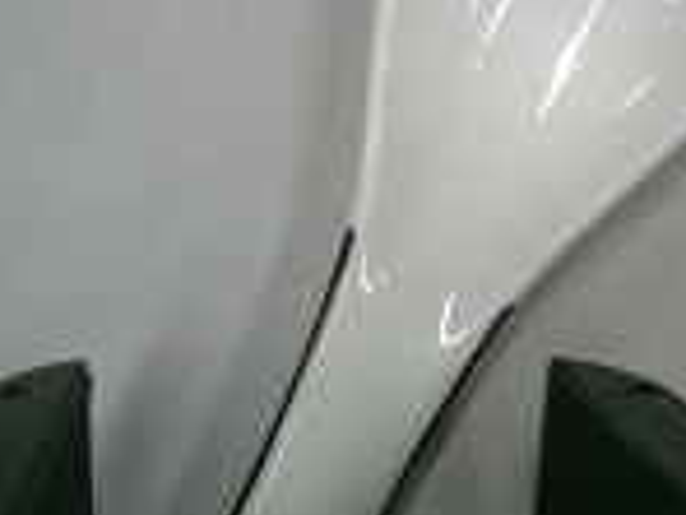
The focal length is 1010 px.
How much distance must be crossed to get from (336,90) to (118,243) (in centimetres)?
3.1

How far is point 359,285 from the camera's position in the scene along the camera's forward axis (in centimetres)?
10.9

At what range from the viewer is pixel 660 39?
0.380 feet

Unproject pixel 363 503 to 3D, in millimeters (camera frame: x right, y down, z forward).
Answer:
(2, 26, 106)

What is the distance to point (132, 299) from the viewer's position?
0.117 m

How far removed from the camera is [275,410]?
11.6 centimetres

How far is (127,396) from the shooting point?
0.378ft

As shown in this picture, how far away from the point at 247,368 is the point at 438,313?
2.3 centimetres

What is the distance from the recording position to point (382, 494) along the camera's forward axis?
0.106 m

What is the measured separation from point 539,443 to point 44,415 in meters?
0.058

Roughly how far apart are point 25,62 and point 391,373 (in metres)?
0.057

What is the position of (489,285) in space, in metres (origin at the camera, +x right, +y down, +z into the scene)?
(0.015, 0.003, 0.111)

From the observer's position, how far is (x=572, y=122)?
4.55 inches

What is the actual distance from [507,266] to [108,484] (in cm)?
5.1

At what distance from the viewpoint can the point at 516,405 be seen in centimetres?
11.8

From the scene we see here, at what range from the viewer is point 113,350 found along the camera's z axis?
116 mm

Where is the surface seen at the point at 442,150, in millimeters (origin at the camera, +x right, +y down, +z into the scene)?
(10, -11, 113)

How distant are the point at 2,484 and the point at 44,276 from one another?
49mm
